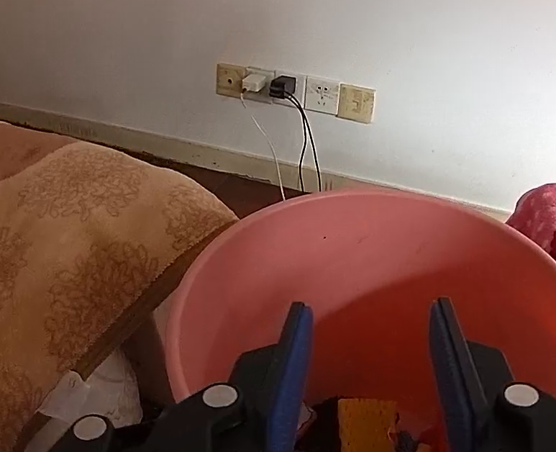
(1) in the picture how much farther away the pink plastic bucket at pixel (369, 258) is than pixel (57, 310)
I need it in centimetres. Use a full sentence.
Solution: The distance from the camera to the pink plastic bucket at pixel (369, 258) exceeds that to pixel (57, 310) by 6.7 centimeters.
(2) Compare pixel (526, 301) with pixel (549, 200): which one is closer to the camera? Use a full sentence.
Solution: From the camera's viewpoint, the closer of pixel (526, 301) and pixel (549, 200) is pixel (526, 301).
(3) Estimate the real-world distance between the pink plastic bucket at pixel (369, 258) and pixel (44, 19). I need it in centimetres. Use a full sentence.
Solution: The distance from the pink plastic bucket at pixel (369, 258) to pixel (44, 19) is 154.7 centimeters.
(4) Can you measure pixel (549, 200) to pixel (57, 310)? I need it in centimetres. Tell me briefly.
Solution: The distance of pixel (549, 200) from pixel (57, 310) is about 37.2 centimeters.
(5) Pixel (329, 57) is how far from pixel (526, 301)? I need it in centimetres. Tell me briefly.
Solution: The Euclidean distance from pixel (526, 301) to pixel (329, 57) measures 87.3 centimeters.
